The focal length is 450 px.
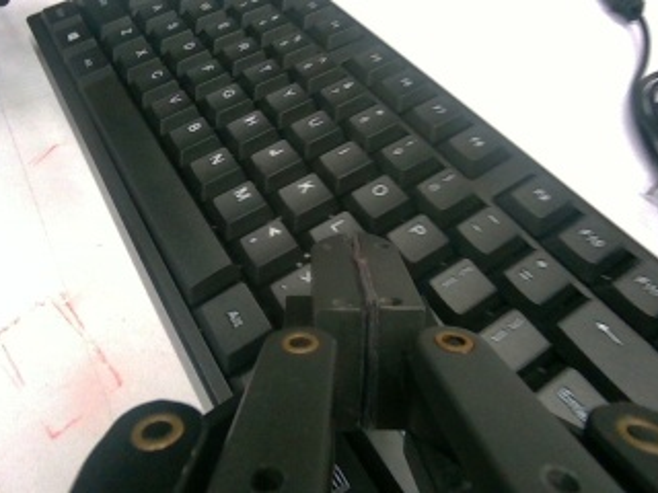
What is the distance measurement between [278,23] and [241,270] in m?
0.12

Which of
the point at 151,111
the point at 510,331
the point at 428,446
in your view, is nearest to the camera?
the point at 428,446

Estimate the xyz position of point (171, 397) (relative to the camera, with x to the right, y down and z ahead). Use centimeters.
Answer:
(-4.6, 4.4, 12.9)

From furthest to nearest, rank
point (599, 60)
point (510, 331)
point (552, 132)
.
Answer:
1. point (599, 60)
2. point (552, 132)
3. point (510, 331)

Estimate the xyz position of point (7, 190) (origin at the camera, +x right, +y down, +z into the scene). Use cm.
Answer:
(-12.8, -2.2, 17.1)

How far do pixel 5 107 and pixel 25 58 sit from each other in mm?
37

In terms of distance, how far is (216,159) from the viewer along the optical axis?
0.15m

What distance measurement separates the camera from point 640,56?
0.22 metres

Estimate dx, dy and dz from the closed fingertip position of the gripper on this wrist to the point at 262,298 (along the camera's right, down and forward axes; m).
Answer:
(-0.023, 0.009, 0.017)

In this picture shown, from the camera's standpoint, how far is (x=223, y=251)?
0.13 m

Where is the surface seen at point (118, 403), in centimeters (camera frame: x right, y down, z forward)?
(-6.2, 4.6, 12.8)

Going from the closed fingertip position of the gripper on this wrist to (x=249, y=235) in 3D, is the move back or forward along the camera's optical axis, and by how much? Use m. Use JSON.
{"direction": "forward", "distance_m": 0.023}

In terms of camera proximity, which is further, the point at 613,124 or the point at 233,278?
the point at 613,124

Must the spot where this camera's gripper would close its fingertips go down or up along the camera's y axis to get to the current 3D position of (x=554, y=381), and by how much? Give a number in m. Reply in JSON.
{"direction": "down", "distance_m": 0.026}

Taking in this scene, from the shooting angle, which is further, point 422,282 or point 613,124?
point 613,124

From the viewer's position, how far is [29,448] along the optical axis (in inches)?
4.74

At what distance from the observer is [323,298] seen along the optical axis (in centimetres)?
7.8

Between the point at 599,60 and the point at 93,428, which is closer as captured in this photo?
the point at 93,428

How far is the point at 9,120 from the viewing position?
0.19 meters

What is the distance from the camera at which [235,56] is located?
0.18 metres

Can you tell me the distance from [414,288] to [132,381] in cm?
9.6

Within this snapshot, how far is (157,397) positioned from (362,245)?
81mm

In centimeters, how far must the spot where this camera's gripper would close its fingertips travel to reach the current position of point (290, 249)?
2.5

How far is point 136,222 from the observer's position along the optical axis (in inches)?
5.72

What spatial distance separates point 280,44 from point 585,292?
146 millimetres

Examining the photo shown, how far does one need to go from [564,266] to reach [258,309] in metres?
0.09

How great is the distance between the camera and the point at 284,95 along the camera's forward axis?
16.8cm
